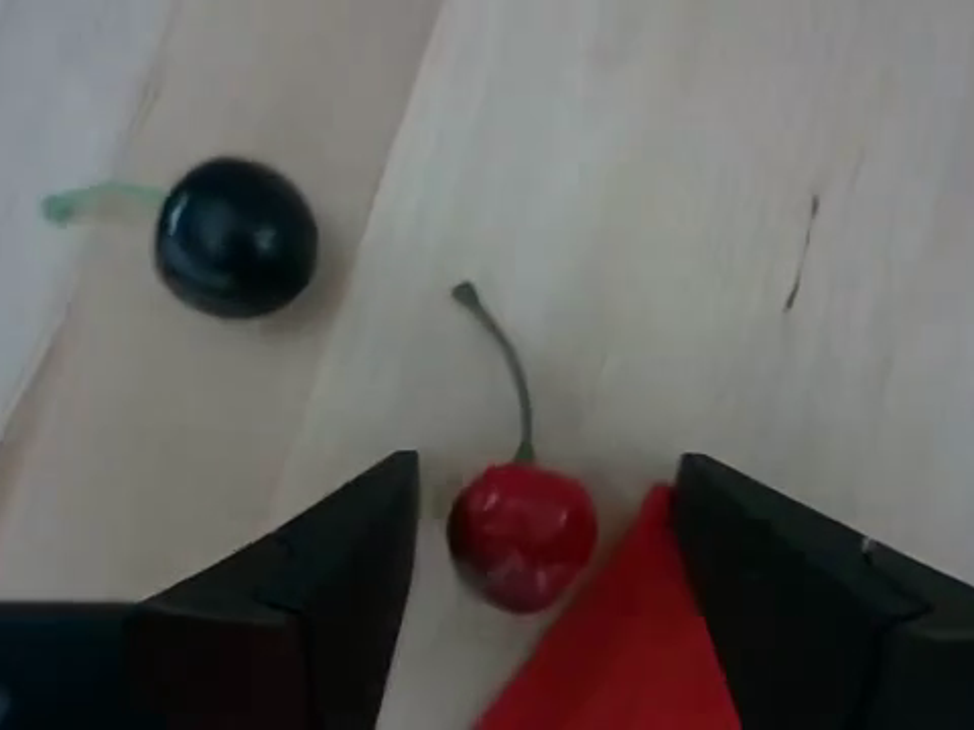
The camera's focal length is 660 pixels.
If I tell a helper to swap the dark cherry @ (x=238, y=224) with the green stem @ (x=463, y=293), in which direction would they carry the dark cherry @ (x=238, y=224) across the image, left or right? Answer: Right.
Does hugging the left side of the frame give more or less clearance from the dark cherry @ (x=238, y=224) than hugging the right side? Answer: Less.
